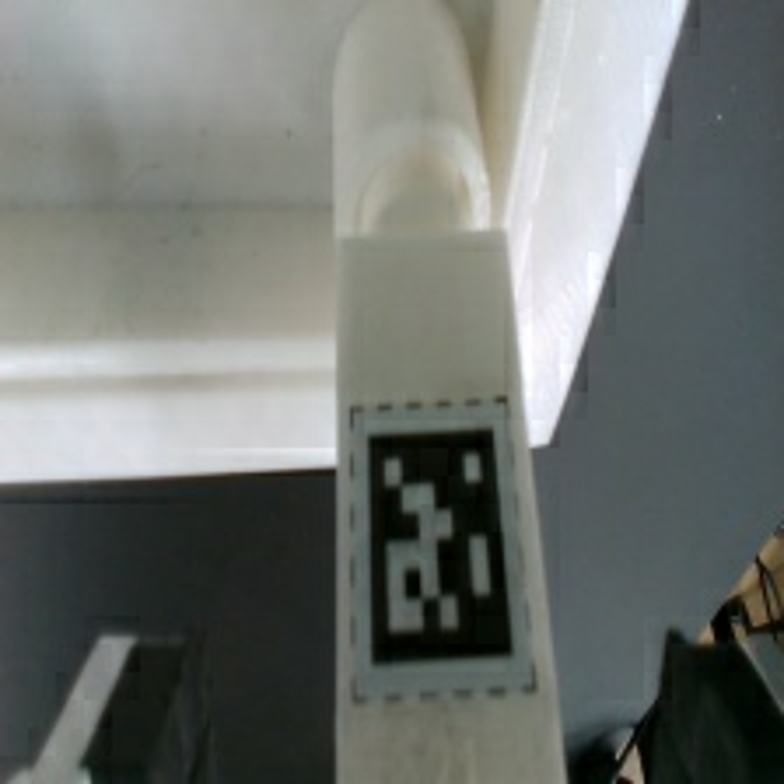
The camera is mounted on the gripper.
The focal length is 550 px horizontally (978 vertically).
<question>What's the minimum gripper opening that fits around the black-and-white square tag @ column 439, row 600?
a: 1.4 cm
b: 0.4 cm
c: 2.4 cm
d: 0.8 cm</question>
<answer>c</answer>
